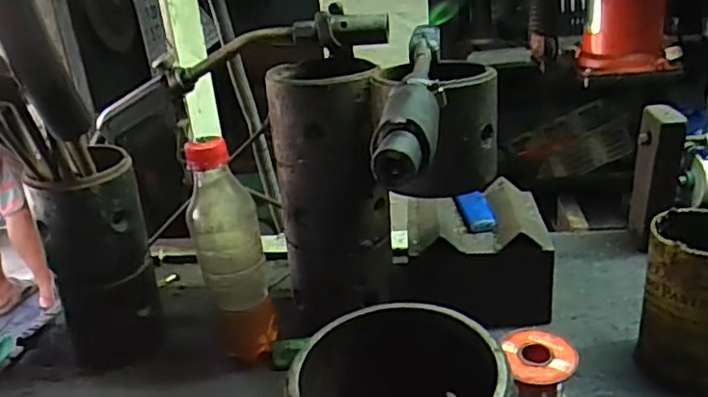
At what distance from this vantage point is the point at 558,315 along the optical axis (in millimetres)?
563

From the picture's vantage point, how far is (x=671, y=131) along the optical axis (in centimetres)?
58.6

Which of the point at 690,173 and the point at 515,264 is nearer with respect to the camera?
the point at 515,264

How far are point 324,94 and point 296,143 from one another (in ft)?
0.143

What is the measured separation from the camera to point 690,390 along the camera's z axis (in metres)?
0.453

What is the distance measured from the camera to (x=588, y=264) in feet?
2.091

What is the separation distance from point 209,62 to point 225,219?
0.159m

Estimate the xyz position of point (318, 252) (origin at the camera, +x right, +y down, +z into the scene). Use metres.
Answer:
(-0.028, 0.044, 0.508)

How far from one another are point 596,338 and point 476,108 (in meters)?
0.233

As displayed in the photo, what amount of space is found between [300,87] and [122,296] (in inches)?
9.27

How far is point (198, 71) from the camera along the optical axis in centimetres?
56.8

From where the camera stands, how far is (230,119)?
0.667m

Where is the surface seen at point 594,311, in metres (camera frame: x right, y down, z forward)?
(0.213, 0.100, 0.562)

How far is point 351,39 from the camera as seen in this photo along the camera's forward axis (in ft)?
1.710

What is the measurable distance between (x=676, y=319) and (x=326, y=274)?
0.258 metres

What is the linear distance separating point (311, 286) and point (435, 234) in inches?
4.42

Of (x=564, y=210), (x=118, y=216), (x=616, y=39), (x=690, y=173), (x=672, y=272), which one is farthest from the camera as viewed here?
(x=564, y=210)

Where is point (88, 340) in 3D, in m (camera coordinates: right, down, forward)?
(-0.226, 0.121, 0.540)

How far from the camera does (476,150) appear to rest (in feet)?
1.440

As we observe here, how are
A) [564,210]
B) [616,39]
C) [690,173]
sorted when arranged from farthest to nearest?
[564,210]
[616,39]
[690,173]

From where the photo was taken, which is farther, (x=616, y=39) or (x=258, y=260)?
(x=616, y=39)

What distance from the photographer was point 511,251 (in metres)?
0.525

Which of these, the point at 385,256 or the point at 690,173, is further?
the point at 690,173
